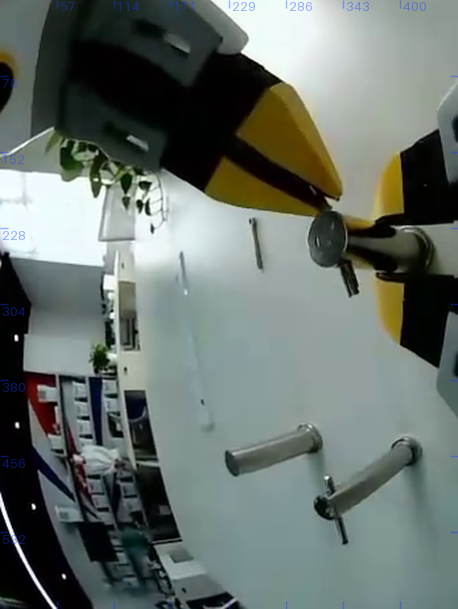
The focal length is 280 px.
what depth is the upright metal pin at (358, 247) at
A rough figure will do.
About 9cm from the camera.
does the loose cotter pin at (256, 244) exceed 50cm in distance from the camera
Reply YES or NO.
NO.
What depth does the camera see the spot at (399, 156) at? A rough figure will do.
Looks like 7cm.
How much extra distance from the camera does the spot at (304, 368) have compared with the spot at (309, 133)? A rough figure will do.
That's about 12cm.
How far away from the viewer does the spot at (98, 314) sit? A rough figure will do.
The camera is 524cm from the spot at (98, 314).
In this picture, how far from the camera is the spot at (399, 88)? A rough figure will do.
I'd say 10cm.
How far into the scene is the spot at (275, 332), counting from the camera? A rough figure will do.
It's 23cm away.
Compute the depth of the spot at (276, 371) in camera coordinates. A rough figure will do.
Depth: 23cm.
